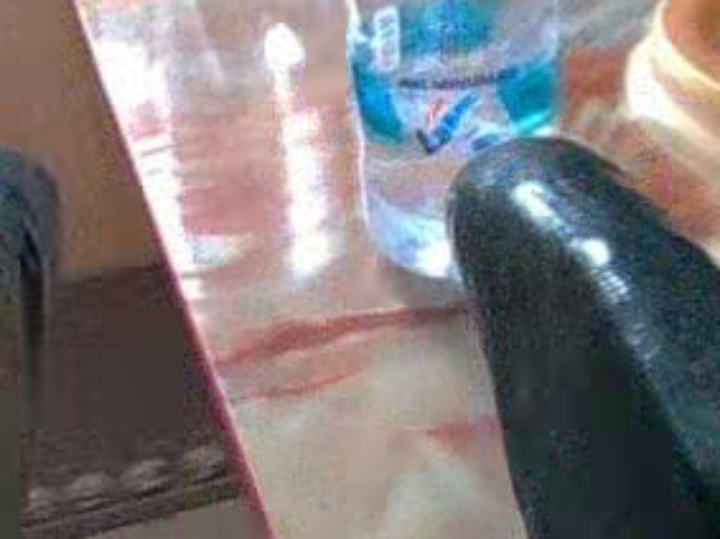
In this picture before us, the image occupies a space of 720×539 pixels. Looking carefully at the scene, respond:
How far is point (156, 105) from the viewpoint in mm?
389

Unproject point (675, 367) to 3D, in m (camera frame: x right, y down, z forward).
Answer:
(0.020, 0.006, 0.072)

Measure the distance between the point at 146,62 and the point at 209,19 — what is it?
0.050 m

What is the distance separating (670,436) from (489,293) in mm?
34

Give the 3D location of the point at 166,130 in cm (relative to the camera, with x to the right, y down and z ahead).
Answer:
(-7.1, -5.1, 37.0)

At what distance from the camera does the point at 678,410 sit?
7.0cm

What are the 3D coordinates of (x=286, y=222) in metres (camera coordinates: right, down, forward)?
(-0.023, -0.015, 0.317)

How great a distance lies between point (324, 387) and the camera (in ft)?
0.830

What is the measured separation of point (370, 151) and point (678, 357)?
0.707 feet

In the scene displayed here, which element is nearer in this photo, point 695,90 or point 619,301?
point 619,301

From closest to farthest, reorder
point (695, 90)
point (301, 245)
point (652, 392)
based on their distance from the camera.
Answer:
point (652, 392) < point (695, 90) < point (301, 245)

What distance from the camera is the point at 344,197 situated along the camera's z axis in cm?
32.9

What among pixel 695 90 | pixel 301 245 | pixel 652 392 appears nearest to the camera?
pixel 652 392

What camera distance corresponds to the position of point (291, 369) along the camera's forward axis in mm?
260

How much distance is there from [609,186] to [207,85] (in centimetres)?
32.8

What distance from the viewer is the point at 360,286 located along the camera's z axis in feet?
0.947

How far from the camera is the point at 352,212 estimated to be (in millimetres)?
320

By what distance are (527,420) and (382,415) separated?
15.3 centimetres

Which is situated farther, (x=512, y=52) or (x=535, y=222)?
(x=512, y=52)

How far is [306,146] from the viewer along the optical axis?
0.357 metres

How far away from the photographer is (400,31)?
0.255m

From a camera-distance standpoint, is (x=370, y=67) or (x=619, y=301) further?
(x=370, y=67)

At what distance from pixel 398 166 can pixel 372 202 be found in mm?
20
